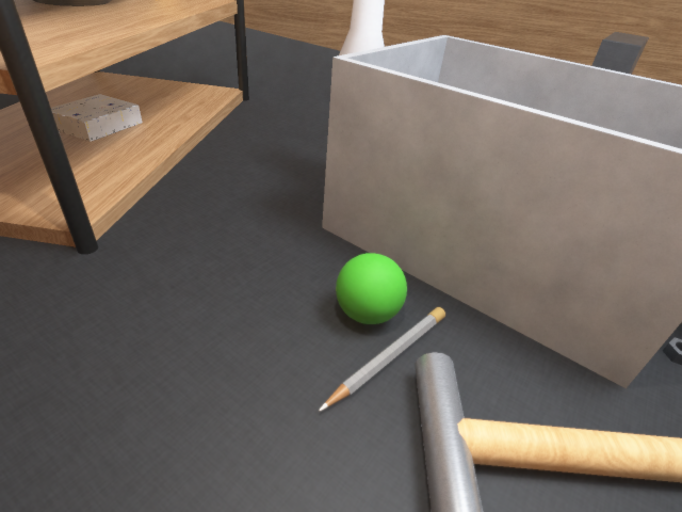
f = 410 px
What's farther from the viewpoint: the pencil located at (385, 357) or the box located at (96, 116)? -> The box
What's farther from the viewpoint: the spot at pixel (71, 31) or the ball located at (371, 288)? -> The spot at pixel (71, 31)
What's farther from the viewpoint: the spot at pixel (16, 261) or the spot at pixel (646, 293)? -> The spot at pixel (16, 261)
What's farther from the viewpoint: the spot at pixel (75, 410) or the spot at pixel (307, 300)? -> The spot at pixel (307, 300)
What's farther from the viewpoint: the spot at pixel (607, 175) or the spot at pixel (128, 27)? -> The spot at pixel (128, 27)
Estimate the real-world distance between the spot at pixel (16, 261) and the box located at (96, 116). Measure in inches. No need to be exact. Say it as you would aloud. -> Ten inches
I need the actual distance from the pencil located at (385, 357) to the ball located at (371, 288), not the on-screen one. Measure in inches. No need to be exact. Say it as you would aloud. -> Two inches
